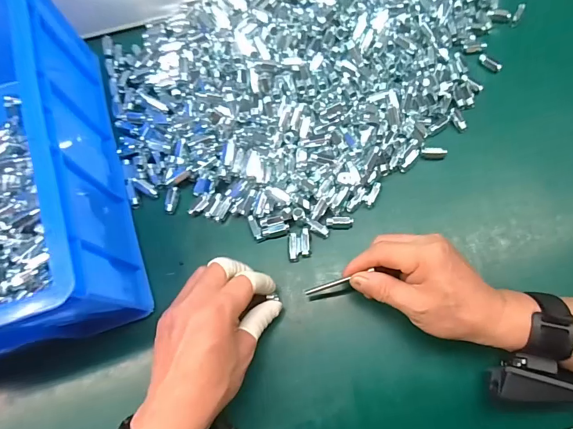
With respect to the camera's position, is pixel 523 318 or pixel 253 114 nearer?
pixel 523 318

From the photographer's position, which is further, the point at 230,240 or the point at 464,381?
the point at 230,240

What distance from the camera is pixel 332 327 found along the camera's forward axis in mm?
351

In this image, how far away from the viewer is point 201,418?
0.271 meters

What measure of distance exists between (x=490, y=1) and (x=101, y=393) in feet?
1.983

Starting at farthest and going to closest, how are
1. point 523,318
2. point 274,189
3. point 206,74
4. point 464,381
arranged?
point 206,74, point 274,189, point 464,381, point 523,318

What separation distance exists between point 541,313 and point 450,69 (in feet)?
0.955

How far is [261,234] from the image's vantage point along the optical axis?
387 mm

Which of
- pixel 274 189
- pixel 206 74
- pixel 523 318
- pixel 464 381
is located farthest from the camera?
pixel 206 74

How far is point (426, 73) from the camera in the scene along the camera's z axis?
1.371ft

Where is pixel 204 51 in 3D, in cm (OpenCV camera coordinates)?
(-8.4, -17.2, 43.3)

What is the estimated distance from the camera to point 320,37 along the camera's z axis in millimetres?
407

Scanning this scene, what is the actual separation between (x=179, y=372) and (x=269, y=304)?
0.096m

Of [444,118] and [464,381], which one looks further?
[444,118]

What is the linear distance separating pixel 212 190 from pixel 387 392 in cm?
26.7

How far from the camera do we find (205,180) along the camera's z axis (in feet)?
1.341

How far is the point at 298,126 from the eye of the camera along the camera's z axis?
40.3 cm

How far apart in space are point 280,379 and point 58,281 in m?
0.195

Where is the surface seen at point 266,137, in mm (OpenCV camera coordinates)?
(-18, -77, 402)

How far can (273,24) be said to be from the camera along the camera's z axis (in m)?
0.425

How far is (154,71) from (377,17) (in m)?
0.254

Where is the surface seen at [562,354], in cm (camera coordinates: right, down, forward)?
(22.4, 11.4, 26.6)

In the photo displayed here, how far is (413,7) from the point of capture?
0.426m
